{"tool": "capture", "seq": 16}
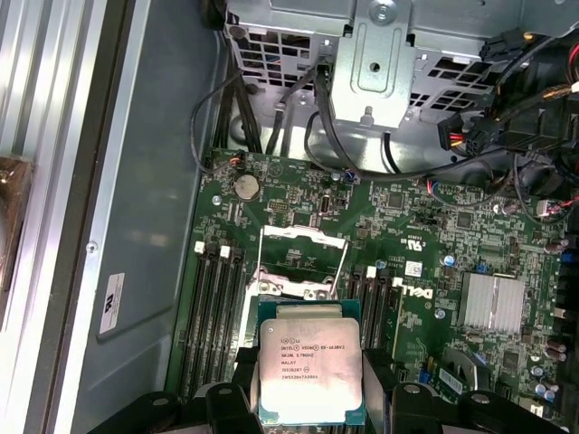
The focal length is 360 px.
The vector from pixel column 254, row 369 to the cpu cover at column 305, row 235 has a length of seven inches.
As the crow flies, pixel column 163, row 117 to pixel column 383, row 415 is seven inches.
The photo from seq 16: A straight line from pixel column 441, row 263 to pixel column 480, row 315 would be two inches long.
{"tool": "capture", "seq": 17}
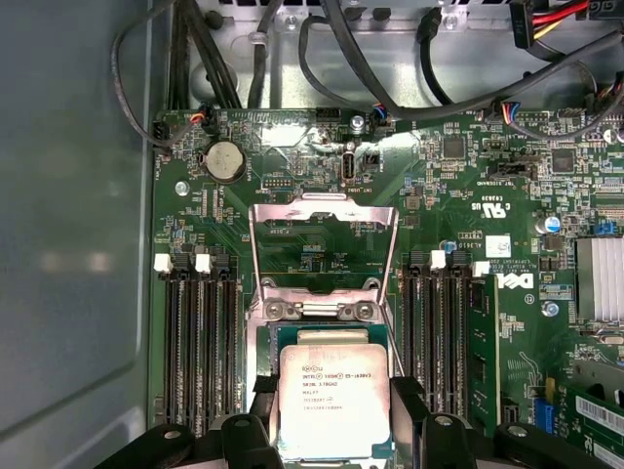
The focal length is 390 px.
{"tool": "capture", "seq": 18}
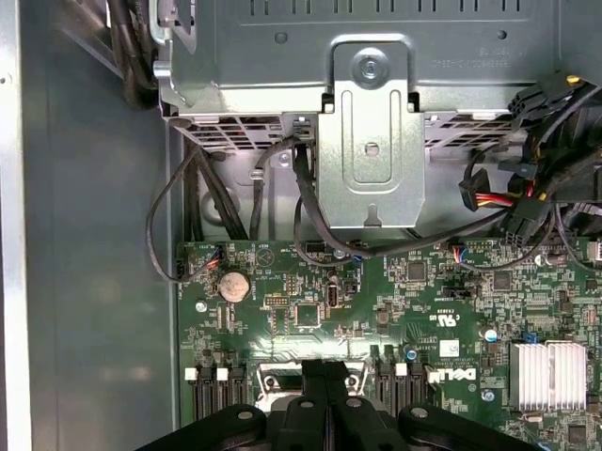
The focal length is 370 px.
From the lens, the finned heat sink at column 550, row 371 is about ten inches away.
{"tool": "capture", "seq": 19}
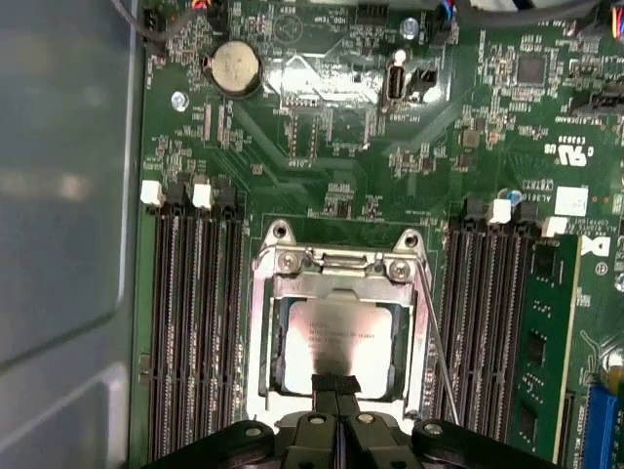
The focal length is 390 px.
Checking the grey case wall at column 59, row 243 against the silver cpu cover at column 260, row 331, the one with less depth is the grey case wall.
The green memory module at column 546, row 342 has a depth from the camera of six inches.
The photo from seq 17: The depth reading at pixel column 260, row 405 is five inches.
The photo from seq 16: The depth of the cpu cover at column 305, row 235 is twelve inches.
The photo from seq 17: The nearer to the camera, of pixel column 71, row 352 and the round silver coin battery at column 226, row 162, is pixel column 71, row 352.
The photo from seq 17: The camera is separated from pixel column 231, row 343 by eight inches.
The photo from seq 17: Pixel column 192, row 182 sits eight inches from the camera.
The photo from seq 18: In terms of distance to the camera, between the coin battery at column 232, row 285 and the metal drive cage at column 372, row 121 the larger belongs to the coin battery.
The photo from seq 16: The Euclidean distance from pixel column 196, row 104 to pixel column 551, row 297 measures thirteen inches.
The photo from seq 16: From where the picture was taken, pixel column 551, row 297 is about eleven inches away.
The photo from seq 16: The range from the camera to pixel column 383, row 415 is four inches.
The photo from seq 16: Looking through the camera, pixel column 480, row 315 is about eleven inches away.
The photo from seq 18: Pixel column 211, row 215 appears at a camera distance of eleven inches.
